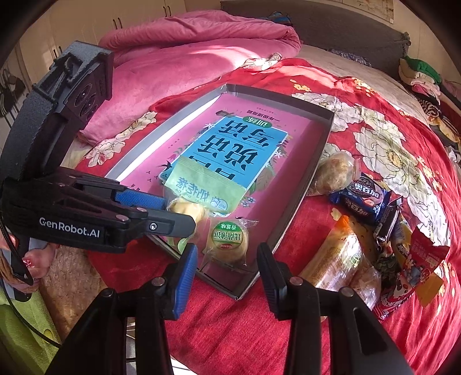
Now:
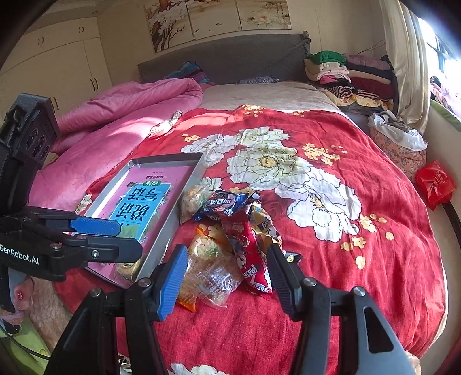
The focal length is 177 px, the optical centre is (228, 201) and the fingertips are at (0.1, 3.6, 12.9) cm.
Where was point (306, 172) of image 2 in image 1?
[428, 193]
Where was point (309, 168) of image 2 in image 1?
[429, 190]
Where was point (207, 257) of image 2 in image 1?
[350, 266]
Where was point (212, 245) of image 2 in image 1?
[358, 250]
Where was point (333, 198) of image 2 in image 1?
[439, 234]
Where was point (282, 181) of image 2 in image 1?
[411, 192]
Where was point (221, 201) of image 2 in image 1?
[367, 191]
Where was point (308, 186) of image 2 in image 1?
[429, 211]
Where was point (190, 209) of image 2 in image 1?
[332, 185]
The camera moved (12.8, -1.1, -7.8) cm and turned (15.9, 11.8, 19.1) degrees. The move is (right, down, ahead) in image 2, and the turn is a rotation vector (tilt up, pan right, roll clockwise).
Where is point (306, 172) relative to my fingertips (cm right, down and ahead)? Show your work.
Same point in image 1: (428, 193)
Lens distortion: too large to triangulate
Estimated depth ≈ 28.4 cm
Right of the camera ≈ 13.5 cm
Down from the camera ≈ -5.2 cm
From the fingertips = (right, down, depth) − fingertips = (13.5, -5.2, 28.4) − (0.1, 3.6, 12.9) = (13.4, -8.8, 15.5) cm
Would the fingertips close on that exact spot? no
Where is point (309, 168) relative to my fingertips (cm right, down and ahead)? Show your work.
Same point in image 1: (429, 190)
Lens distortion: too large to triangulate
Estimated depth ≈ 29.1 cm
Right of the camera ≈ 14.6 cm
Down from the camera ≈ -6.0 cm
From the fingertips = (right, down, depth) − fingertips = (14.6, -6.0, 29.1) − (0.1, 3.6, 12.9) = (14.5, -9.6, 16.2) cm
Would the fingertips close on that exact spot? no
